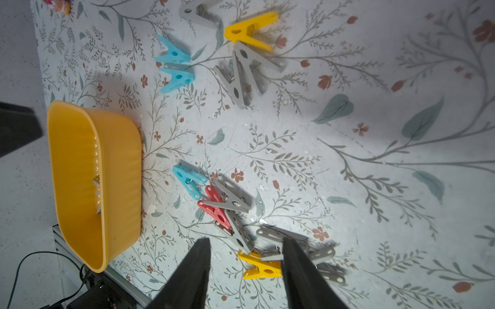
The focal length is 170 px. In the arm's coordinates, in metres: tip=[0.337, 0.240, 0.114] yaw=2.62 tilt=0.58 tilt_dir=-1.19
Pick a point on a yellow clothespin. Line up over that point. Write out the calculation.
Yellow clothespin: at (267, 269)
Going straight down, the gripper lands at: (289, 192)
Error right in the image ≈ -0.022 m
Error up in the image ≈ -0.090 m
Image right, in the arm's axes = (cos(yaw), sin(yaw)) = (cos(2.62), sin(2.62)) = (-0.867, 0.498)
Image up, in the arm's axes = (-sin(yaw), cos(yaw)) = (-0.498, -0.867)
Move = error right × image right + error up × image up = -0.022 × (-0.867, 0.498) + (-0.090) × (-0.498, -0.867) = (0.064, 0.067) m
Goal = tip + move = (0.337, 0.240) + (0.064, 0.067) = (0.401, 0.307) m
Distance to move = √(0.064² + 0.067²) = 0.093 m
Already lined up (within 0.02 m)? 0.093 ≥ 0.02, so no
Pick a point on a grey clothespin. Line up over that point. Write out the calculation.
Grey clothespin: at (195, 17)
Going straight down, the gripper lands at: (289, 192)
Error right in the image ≈ -0.106 m
Error up in the image ≈ 0.178 m
Image right, in the arm's axes = (cos(yaw), sin(yaw)) = (cos(2.62), sin(2.62)) = (-0.867, 0.498)
Image up, in the arm's axes = (-sin(yaw), cos(yaw)) = (-0.498, -0.867)
Move = error right × image right + error up × image up = -0.106 × (-0.867, 0.498) + 0.178 × (-0.498, -0.867) = (0.003, -0.207) m
Goal = tip + move = (0.337, 0.240) + (0.003, -0.207) = (0.340, 0.033) m
Distance to move = √(0.003² + (-0.207)²) = 0.207 m
Already lined up (within 0.02 m)? 0.207 ≥ 0.02, so no
